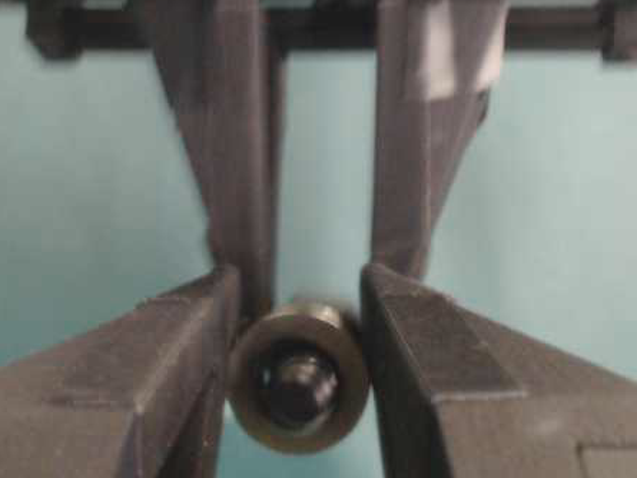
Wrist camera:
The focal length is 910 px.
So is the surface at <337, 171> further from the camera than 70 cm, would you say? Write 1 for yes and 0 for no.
0

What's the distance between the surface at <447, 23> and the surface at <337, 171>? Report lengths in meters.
0.173 m

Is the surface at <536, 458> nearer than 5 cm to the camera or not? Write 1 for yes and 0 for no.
0

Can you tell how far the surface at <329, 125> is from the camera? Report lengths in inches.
13.1 in

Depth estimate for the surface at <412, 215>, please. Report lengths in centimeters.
14.9 cm

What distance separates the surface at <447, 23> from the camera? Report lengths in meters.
0.146 m

